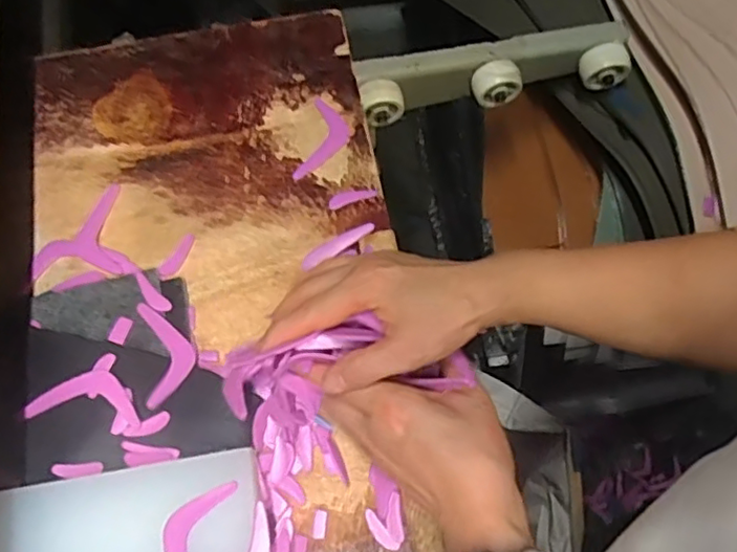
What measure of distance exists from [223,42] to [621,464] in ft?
3.527

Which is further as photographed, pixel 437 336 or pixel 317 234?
pixel 317 234

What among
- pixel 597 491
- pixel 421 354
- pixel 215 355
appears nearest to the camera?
pixel 421 354

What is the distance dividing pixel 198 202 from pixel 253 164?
5.1 centimetres

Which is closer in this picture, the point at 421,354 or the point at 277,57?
the point at 421,354

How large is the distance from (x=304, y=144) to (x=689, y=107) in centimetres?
33.5

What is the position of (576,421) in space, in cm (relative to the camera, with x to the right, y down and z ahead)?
(40.6, 28.5, 126.9)

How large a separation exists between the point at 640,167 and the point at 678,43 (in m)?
0.112

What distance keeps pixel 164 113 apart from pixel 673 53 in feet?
1.469

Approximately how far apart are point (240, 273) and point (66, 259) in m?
0.129

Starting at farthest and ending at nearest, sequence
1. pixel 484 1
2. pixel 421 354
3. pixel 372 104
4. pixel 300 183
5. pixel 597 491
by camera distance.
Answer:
pixel 597 491
pixel 484 1
pixel 372 104
pixel 300 183
pixel 421 354

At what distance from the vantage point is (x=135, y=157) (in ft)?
1.676

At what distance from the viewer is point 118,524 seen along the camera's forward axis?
0.376m

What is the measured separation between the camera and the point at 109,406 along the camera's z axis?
16.66 inches

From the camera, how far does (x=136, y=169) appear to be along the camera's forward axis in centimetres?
50.7

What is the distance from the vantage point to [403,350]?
1.191 ft

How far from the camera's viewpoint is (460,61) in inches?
22.98

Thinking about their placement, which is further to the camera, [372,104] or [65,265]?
[372,104]

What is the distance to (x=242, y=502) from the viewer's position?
38.3cm

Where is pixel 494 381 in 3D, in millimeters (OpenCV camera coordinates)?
(145, 122, 749)

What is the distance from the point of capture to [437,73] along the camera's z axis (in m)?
0.589

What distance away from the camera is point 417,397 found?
0.360 meters

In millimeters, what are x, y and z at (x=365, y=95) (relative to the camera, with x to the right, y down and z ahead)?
(-3, -159, 572)
